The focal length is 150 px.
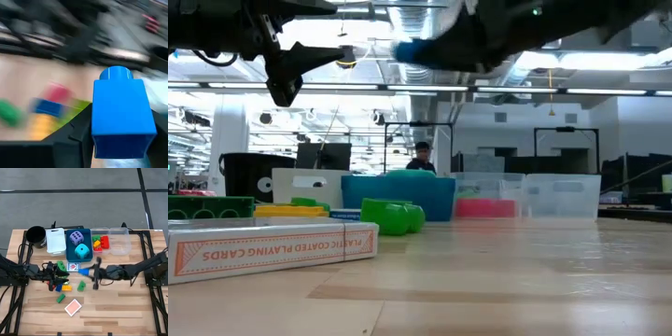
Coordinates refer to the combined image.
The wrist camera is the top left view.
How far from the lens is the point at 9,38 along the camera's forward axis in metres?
0.544

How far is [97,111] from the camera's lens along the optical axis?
79 millimetres

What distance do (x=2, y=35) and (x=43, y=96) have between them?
330mm

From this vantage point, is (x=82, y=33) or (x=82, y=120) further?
(x=82, y=33)

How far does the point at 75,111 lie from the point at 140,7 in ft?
13.572

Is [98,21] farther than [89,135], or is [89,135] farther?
[98,21]

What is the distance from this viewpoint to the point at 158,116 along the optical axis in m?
0.079

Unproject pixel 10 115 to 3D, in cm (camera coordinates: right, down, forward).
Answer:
(-13.0, 5.7, 29.2)

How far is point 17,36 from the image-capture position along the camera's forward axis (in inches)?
18.94

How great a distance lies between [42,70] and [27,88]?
91 mm

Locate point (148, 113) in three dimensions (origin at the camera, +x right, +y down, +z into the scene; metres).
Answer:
(0.033, 0.015, 0.074)

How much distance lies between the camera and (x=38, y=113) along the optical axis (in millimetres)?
321

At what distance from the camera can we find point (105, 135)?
7.0cm

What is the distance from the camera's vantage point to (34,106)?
0.330 m

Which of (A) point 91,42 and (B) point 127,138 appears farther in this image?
(A) point 91,42

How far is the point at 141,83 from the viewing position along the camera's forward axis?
89 millimetres

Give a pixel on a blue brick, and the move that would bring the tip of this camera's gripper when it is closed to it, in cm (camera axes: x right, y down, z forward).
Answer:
[121, 111], offset (-0.6, -0.5, -3.0)

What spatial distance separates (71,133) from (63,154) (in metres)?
0.022
